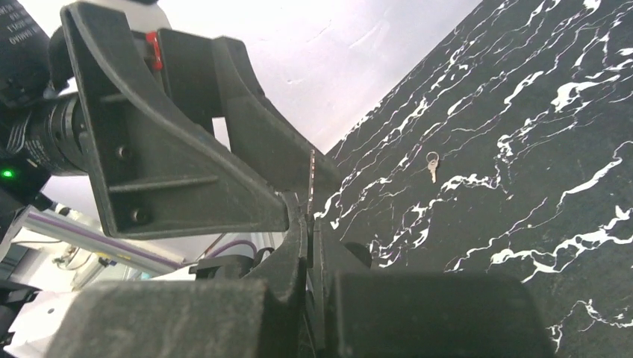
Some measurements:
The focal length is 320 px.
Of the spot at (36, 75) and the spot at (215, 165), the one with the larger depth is the spot at (36, 75).
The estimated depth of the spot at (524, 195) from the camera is 31.8cm.
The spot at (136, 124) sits 14.3cm from the camera.
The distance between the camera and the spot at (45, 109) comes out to 18.9cm.
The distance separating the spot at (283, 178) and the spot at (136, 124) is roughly 8.4cm.
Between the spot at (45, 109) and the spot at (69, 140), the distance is 2.6cm.
